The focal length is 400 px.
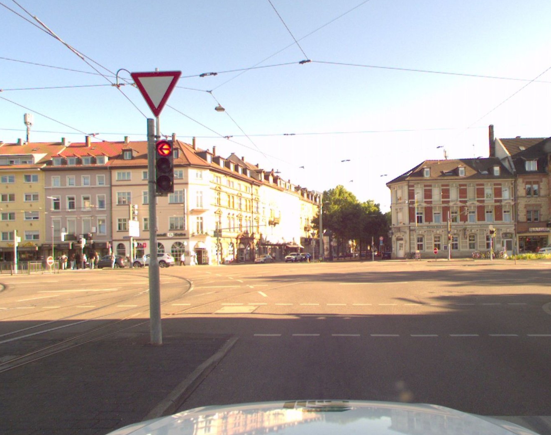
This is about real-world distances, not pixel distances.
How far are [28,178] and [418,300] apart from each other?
6836 centimetres

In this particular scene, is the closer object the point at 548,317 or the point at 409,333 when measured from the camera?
the point at 409,333

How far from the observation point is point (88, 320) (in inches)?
355

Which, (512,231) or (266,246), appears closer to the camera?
(512,231)

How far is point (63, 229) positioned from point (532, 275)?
6074cm

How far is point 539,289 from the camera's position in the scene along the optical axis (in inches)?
505

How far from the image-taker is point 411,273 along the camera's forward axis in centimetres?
2149

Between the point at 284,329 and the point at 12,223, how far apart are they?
219 ft

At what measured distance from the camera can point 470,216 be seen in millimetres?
55291

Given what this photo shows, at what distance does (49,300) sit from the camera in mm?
13334

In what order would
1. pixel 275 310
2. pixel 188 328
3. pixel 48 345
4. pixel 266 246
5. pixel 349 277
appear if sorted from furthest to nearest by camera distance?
pixel 266 246 > pixel 349 277 > pixel 275 310 > pixel 188 328 > pixel 48 345

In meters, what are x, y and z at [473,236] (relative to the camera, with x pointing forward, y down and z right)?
(55.43, 2.76, 28.64)

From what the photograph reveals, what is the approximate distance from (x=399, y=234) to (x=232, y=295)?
4818cm

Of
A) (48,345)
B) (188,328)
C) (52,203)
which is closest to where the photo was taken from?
(48,345)

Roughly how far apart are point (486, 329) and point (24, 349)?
7.68 m

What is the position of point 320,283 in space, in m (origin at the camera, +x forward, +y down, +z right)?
(16.92, 2.77, 1.98)

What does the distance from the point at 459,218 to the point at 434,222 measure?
3594 mm

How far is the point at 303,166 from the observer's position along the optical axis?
65.3 feet

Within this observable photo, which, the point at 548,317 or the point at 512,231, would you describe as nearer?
the point at 548,317

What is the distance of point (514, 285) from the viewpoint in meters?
14.4

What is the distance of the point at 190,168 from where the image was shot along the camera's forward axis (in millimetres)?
60035

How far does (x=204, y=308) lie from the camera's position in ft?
33.1

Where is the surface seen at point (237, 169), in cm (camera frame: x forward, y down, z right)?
(7388, -827, -639)
